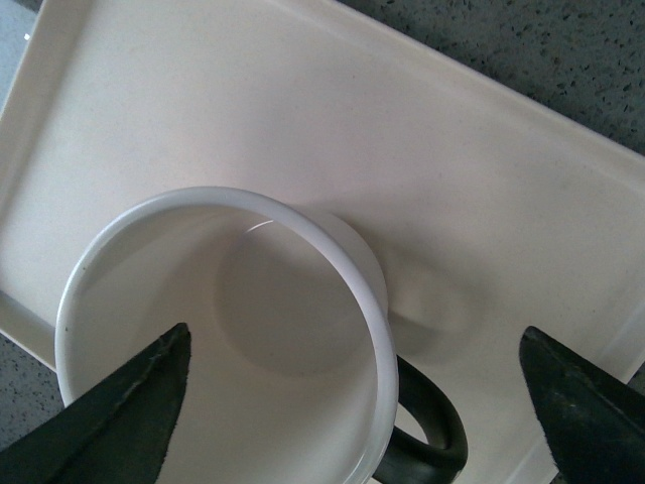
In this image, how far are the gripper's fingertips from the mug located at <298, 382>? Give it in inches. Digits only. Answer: 3.8
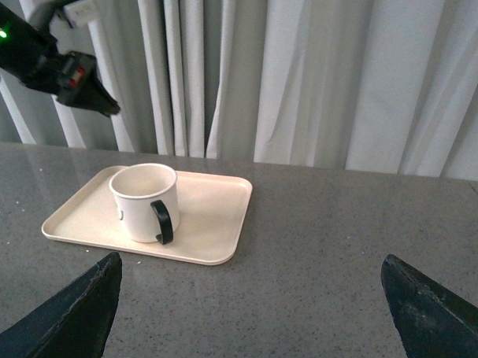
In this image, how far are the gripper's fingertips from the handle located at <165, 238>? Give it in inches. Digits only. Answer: 13.4
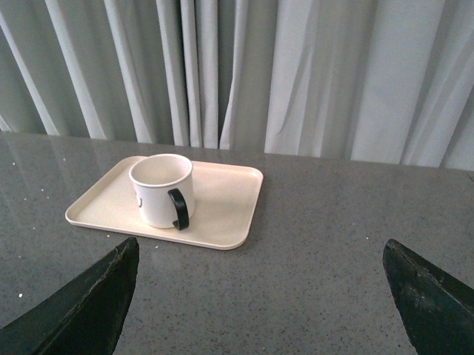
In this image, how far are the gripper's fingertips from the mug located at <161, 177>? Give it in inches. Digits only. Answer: 16.4
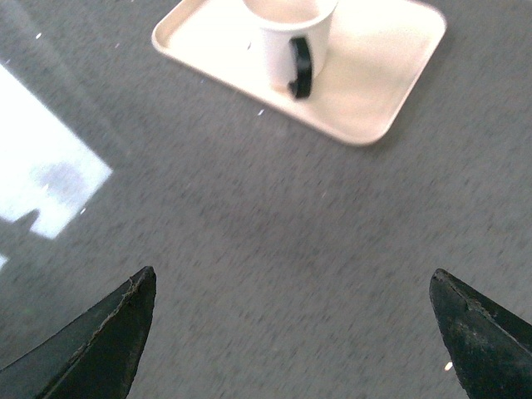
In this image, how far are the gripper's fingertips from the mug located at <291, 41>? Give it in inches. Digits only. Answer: 10.3
